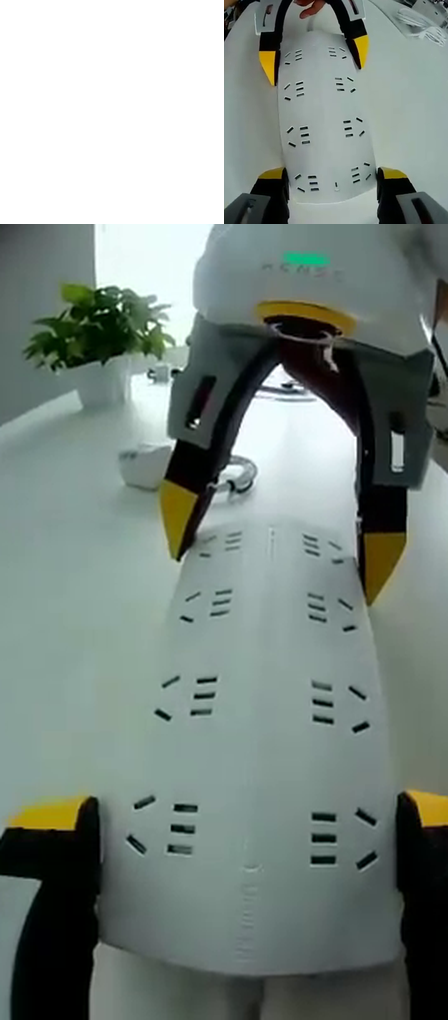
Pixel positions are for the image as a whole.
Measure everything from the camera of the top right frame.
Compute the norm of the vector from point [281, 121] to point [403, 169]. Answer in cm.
16.9 cm
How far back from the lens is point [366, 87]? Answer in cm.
15.4 cm
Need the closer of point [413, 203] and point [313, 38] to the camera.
point [413, 203]
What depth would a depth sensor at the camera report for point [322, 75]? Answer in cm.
11.9 cm
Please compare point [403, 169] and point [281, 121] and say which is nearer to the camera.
point [281, 121]
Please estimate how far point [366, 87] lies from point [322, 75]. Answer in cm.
6.5 cm
